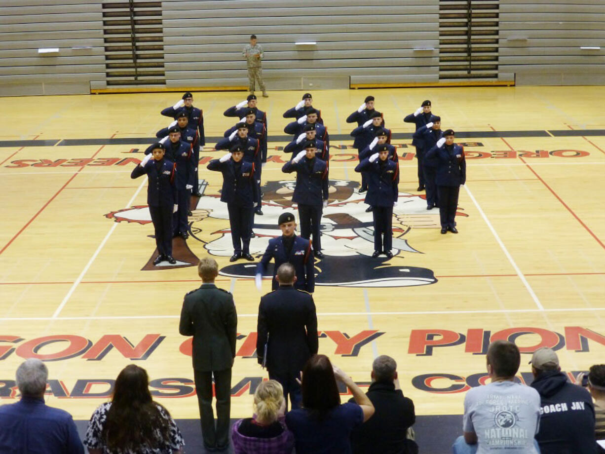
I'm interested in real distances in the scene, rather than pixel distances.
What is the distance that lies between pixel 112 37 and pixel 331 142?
11.6 m

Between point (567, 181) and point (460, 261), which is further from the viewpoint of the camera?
point (567, 181)

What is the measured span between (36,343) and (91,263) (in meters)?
2.82

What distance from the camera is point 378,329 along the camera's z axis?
30.6 feet

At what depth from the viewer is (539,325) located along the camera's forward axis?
936 centimetres

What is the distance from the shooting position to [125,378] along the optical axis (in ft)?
14.7

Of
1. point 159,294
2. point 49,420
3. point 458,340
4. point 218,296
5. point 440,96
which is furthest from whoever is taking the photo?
point 440,96

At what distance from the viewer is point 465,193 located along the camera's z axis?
15242 mm

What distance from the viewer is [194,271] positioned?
11531 millimetres

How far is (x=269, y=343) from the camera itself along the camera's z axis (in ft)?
21.9

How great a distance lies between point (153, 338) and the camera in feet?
30.2

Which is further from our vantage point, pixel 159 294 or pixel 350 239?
pixel 350 239

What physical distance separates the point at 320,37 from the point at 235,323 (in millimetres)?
22373

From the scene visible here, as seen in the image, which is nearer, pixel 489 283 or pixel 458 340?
pixel 458 340

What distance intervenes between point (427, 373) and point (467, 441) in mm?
3394

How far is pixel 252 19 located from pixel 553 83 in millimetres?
9914

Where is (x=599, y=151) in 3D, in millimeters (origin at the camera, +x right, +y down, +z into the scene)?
(6146, -1556, 18016)

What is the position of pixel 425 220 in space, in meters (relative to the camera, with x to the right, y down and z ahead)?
(1.95, -0.11, 13.83)

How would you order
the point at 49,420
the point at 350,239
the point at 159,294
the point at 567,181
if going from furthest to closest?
the point at 567,181 → the point at 350,239 → the point at 159,294 → the point at 49,420

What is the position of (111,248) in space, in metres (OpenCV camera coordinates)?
(-2.75, 0.31, 12.52)

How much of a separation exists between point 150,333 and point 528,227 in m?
6.38

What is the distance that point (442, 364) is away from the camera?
8.45 metres

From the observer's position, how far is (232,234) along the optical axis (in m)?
12.0
